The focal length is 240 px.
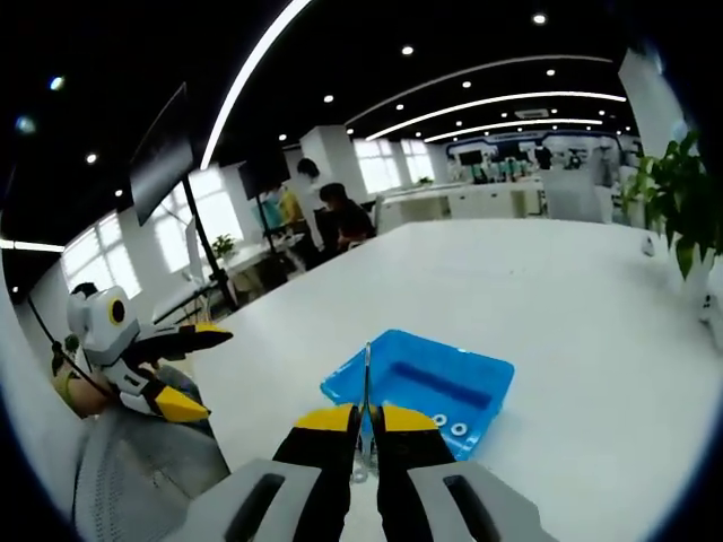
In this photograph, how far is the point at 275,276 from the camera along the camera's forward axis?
104.96 inches

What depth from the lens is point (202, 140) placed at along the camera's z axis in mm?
2456

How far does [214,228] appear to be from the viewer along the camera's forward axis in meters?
3.454

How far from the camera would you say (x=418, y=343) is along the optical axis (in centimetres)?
27.1

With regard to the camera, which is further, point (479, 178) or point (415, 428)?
point (479, 178)

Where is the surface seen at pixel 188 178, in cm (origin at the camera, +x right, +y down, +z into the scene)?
(-70.8, -44.7, 68.4)

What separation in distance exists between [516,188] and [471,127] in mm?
3764

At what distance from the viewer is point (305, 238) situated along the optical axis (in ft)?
8.365

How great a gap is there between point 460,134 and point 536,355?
6544mm

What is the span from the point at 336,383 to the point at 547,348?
0.278 metres

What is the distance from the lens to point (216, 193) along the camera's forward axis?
11.125 feet

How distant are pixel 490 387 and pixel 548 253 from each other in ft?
1.601

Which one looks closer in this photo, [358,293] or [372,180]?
[358,293]

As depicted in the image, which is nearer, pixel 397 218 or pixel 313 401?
pixel 313 401

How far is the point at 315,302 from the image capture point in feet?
1.968

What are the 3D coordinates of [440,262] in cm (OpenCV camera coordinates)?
(20.4, -7.5, 62.1)

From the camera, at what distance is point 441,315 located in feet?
1.297

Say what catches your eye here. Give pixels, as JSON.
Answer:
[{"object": "tweezers", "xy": [367, 378]}]
